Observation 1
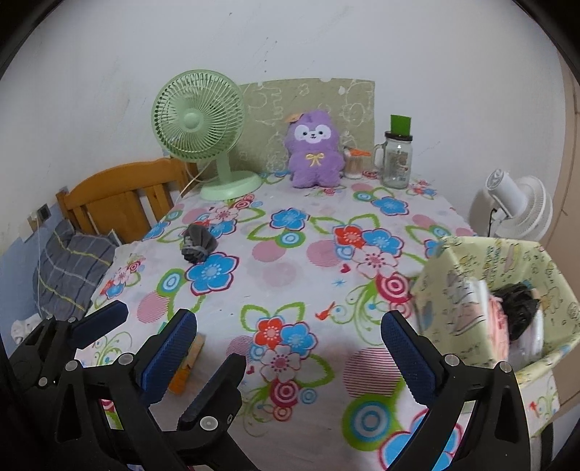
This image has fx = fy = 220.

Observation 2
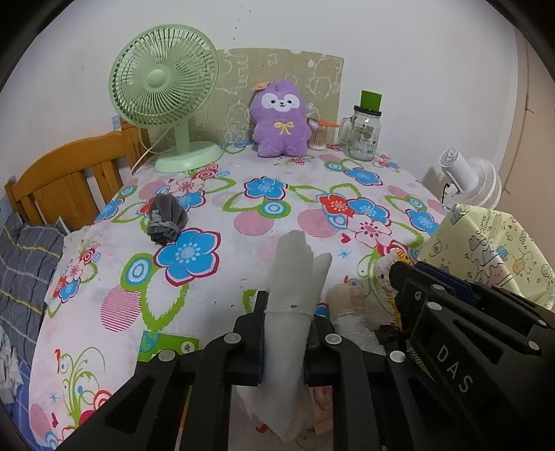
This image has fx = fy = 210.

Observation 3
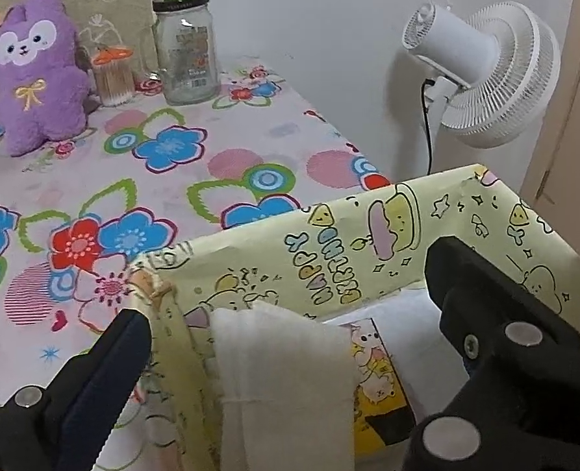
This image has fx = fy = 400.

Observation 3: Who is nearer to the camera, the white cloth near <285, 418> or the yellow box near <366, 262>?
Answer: The white cloth.
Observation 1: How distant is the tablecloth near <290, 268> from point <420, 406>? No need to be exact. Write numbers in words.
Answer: Twenty-four centimetres.
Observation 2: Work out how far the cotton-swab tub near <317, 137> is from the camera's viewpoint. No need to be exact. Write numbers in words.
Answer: Fifty centimetres.
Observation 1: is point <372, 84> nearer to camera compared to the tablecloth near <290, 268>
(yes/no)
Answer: No.
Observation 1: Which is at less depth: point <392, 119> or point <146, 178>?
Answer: Point <392, 119>.
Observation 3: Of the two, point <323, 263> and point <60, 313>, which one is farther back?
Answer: Point <60, 313>.
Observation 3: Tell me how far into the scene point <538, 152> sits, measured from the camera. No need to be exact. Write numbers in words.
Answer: One hundred six centimetres.
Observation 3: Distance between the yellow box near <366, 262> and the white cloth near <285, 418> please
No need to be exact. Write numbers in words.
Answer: Ten centimetres.
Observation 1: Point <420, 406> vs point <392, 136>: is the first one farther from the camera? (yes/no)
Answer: No.
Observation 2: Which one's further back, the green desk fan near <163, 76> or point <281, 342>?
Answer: The green desk fan near <163, 76>.
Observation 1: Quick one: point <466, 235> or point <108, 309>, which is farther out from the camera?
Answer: Point <466, 235>.
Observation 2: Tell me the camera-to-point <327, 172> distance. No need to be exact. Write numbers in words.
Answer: Forty-one centimetres.
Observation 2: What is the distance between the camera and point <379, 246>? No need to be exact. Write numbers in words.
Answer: Twenty-six centimetres.
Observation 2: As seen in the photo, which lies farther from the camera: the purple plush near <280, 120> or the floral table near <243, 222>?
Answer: The purple plush.
